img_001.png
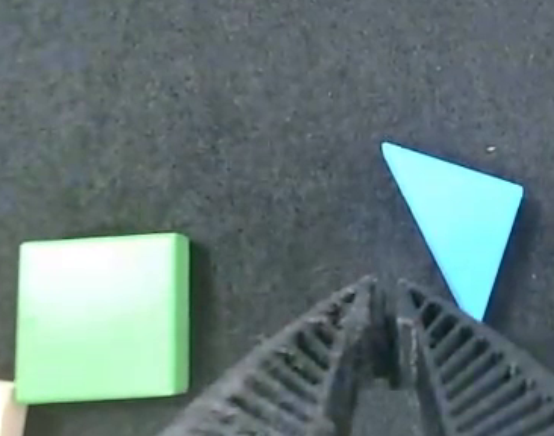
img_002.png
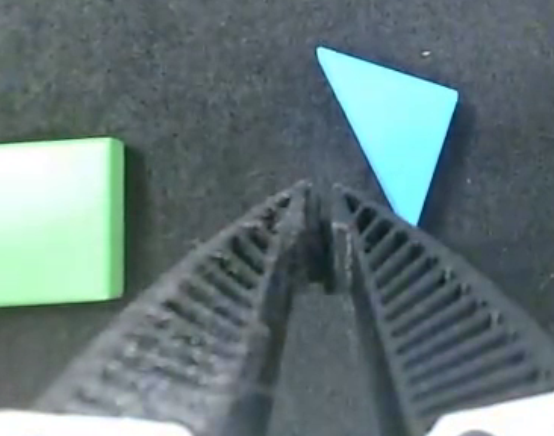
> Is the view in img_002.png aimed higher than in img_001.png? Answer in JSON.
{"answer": "no"}
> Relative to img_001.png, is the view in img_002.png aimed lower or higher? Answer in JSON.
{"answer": "lower"}
